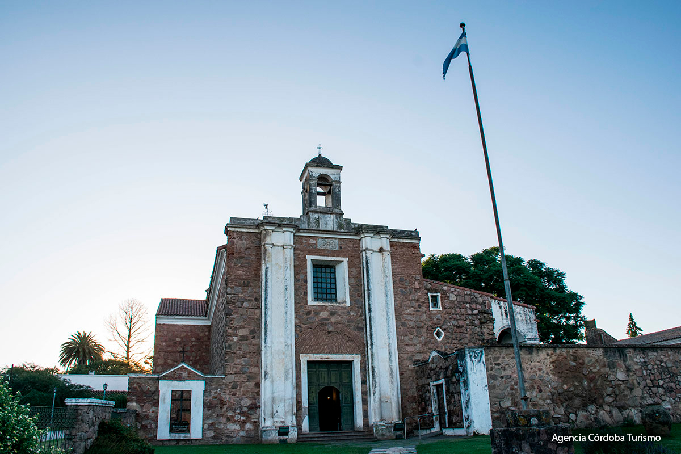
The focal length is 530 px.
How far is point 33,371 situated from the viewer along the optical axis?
3400 centimetres

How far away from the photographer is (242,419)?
57.3 ft

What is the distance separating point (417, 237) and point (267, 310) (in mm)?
6961

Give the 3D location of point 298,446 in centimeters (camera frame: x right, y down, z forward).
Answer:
(-126, 661, 1587)

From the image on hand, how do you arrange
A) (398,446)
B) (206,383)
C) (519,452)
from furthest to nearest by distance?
1. (206,383)
2. (398,446)
3. (519,452)

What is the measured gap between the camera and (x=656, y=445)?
8969 mm

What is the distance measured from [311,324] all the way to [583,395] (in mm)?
9111

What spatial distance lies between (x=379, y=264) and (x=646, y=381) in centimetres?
959

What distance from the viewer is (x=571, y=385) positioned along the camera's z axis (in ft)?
50.5

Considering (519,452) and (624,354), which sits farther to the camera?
(624,354)

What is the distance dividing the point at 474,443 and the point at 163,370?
15.5 meters

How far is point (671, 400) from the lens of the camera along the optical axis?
52.9 feet

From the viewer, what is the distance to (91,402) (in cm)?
1089

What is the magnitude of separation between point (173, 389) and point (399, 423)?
7.75 m

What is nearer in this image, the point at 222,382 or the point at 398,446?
the point at 398,446

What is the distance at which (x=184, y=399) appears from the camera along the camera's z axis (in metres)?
17.1

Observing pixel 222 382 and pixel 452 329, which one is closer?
pixel 222 382

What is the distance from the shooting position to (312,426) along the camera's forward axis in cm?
1817

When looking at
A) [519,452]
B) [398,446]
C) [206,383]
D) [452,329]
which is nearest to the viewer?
[519,452]

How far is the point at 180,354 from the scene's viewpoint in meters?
23.9

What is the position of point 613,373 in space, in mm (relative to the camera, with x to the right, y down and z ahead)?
(8221, 4414, 15852)

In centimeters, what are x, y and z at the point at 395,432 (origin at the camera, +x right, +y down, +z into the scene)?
(191, 710, 1823)

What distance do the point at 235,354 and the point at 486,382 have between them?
27.6 ft
